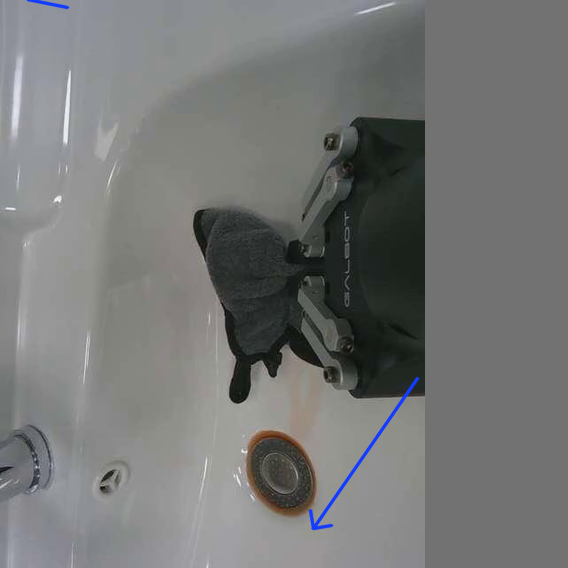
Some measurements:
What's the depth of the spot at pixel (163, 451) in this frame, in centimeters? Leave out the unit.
29.1
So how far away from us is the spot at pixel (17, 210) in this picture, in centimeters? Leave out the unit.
26.6
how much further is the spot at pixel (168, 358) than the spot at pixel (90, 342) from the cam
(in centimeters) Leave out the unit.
3.7
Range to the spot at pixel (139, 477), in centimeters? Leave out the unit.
28.1
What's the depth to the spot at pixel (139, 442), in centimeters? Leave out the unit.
27.5
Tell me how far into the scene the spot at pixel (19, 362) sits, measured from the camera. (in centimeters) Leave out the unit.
28.6
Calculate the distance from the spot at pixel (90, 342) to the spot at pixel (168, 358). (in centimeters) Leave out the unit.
6.5
